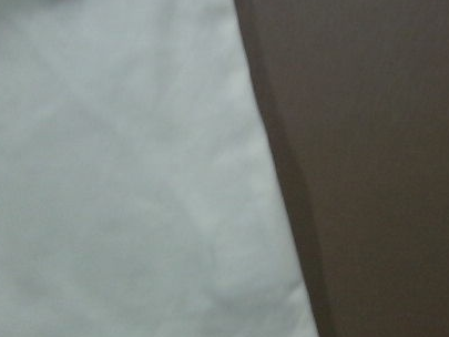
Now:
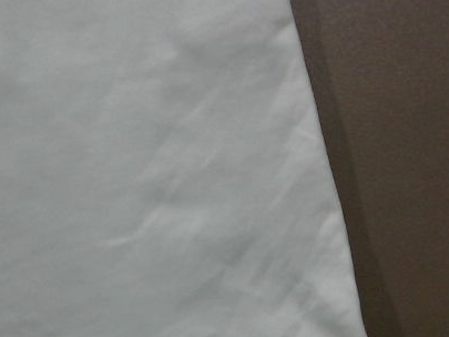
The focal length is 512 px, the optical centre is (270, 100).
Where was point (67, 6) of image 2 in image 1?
[127, 261]
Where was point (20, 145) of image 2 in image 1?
out of view
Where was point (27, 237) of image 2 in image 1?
out of view
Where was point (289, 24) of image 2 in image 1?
[299, 285]
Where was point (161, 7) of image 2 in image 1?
[199, 266]
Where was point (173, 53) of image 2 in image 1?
[208, 303]
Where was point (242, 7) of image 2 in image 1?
[262, 269]
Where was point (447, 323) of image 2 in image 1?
out of view
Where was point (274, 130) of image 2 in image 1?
out of view
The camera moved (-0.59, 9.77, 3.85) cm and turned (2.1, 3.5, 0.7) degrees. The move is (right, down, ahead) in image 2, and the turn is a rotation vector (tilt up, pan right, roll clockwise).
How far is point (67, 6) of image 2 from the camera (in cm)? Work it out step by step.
Match in image 1: (127, 261)
Lens distortion: small
With the camera's turn undone = (127, 261) rotated by (-2.1, -3.5, -0.7) degrees = (93, 287)
Disparity in y = 287 - 6 = 281 px
Pixels from centre = 287 - 100 = 187 px
Depth = (focal length * move down - pixels from centre * move ahead) / disparity = (512 * 9.77 - 187 * 3.85) / 281 = (5002.24 - 719.95) / 281 = 4282.29 / 281 = 15.2 cm
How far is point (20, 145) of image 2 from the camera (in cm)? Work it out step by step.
Match in image 1: out of view, so can't triangulate
Depth ≈ 15.0 cm
